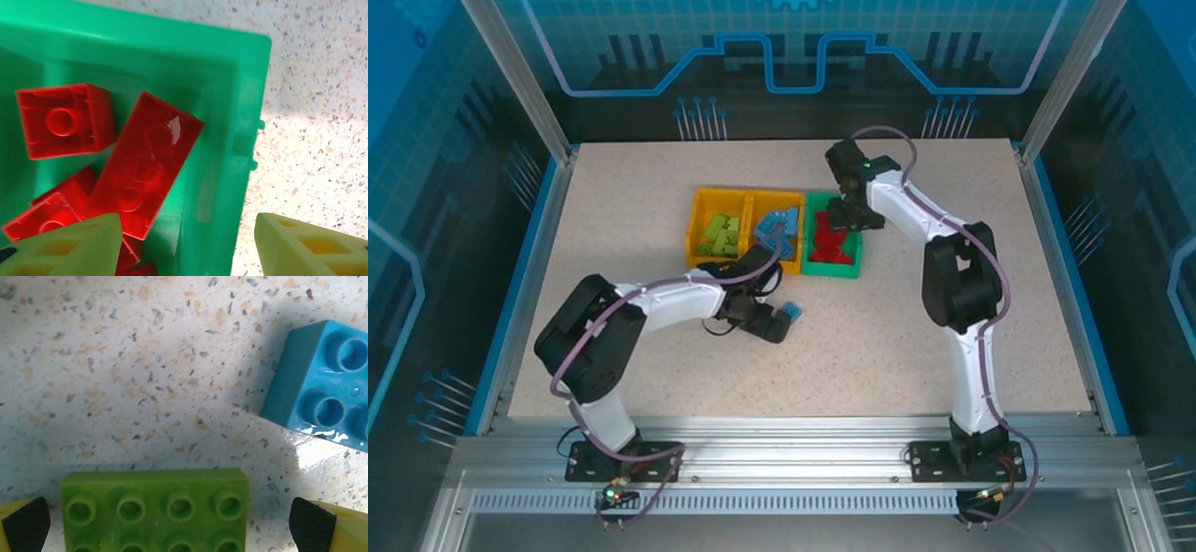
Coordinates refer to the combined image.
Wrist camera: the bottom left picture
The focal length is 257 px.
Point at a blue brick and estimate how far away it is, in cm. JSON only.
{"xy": [324, 386], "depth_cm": 7.2}
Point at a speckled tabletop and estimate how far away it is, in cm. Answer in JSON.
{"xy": [120, 359], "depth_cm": 8.6}
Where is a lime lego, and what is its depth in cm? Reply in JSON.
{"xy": [153, 525], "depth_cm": 8.5}
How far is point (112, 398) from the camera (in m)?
0.088
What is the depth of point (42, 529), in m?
0.090
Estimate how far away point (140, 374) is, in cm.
8.7
